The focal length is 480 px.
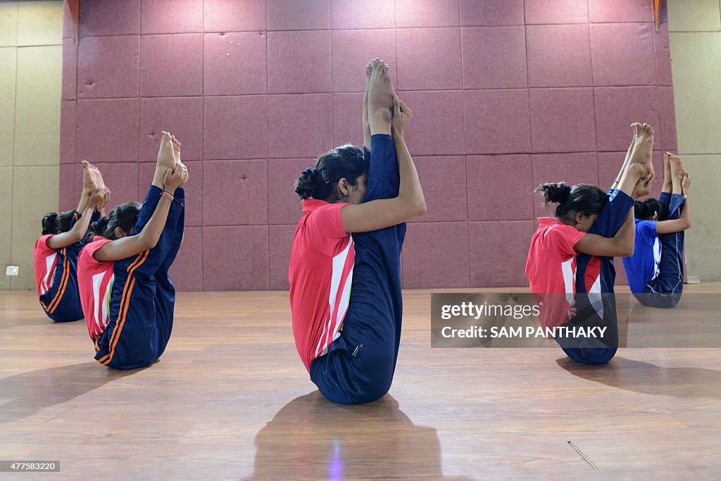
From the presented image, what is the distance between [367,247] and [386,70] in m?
0.52

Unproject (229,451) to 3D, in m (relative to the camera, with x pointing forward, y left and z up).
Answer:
(1.10, 0.30, -0.49)

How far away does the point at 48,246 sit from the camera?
3197 mm

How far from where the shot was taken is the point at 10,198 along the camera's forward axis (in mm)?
5578

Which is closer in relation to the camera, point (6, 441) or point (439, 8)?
point (6, 441)

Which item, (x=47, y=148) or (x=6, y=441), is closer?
(x=6, y=441)

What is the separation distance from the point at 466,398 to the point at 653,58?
214 inches

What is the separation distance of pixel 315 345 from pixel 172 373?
0.76 m

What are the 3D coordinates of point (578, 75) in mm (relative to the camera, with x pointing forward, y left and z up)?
(5328, -2426, 1842)

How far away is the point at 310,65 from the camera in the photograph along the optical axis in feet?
17.7

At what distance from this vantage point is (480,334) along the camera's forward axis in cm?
250

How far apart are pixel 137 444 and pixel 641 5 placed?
641 centimetres

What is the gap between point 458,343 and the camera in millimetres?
2348

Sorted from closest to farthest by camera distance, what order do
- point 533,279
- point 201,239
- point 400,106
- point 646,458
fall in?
point 646,458 → point 400,106 → point 533,279 → point 201,239

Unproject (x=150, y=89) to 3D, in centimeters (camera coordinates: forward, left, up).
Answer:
(545, 239, 172)

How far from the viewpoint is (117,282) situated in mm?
1839

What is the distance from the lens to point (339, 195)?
1.42m

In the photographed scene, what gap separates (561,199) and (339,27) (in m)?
4.32

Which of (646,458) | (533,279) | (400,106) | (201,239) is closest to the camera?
(646,458)

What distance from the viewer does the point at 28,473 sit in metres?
1.00

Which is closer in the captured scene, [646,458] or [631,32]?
[646,458]

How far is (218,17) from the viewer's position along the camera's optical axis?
5469mm

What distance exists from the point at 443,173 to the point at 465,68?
1.21 metres
